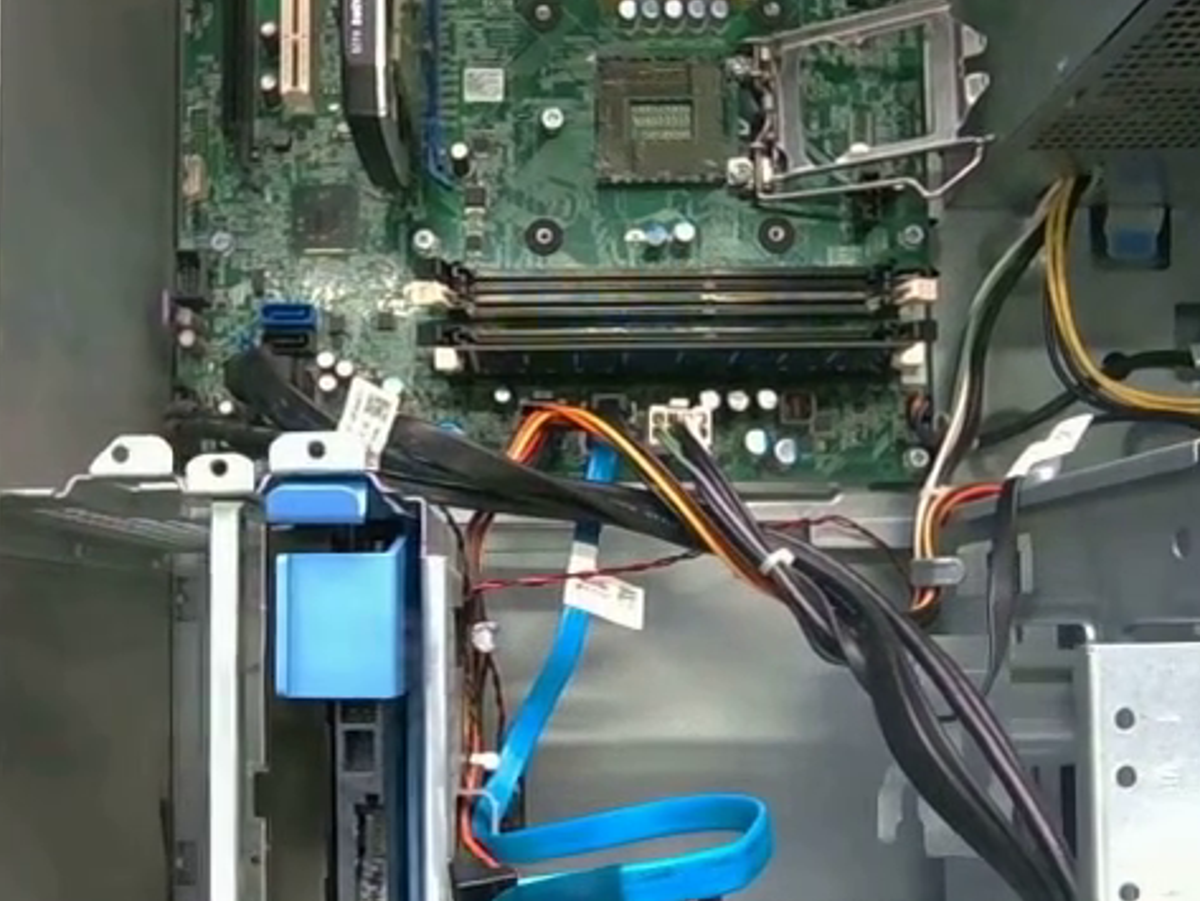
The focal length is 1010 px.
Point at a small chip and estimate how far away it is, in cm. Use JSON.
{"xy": [323, 206], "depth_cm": 32.6}
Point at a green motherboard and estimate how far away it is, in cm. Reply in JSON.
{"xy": [572, 118], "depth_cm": 32.7}
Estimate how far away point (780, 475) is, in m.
0.324
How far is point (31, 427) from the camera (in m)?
0.227
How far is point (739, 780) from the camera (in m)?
0.336
